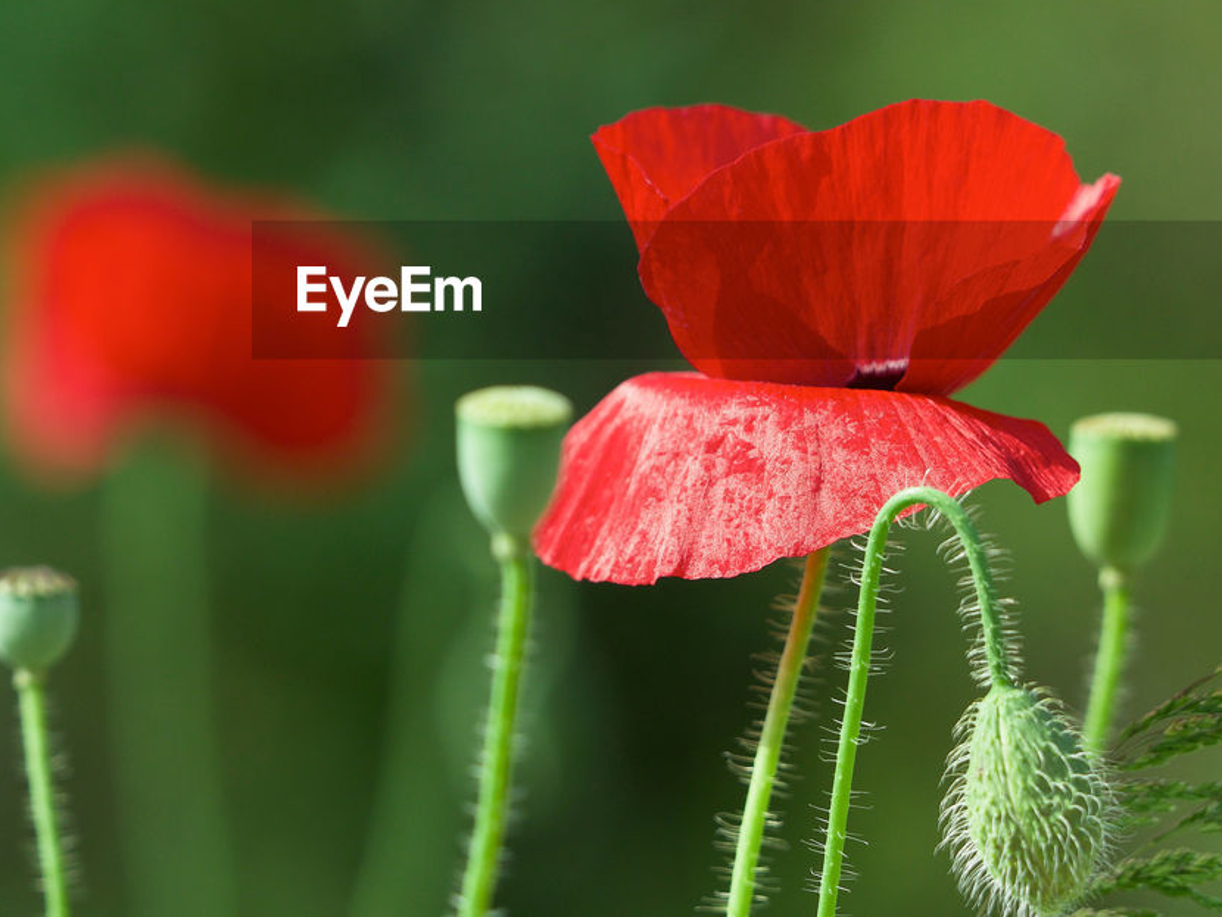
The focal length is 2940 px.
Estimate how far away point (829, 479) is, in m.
0.272
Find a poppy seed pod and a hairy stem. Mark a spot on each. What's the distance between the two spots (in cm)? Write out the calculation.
Poppy seed pod: pixel (1121, 487), depth ~ 34.4 cm
Hairy stem: pixel (1107, 660), depth ~ 32.1 cm
Gap across the image ~ 1.8 cm
Depth gap = 34.4 - 32.1 = 2.3 cm
Straight-line distance = sqrt(gap across the image**2 + depth gap**2) = sqrt(1.8**2 + 2.3**2) = 2.9 cm
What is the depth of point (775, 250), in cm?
29.8
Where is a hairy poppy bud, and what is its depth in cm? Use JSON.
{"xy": [1025, 807], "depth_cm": 27.6}
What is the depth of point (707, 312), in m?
0.299
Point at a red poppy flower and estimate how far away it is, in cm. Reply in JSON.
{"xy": [817, 327], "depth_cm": 30.1}
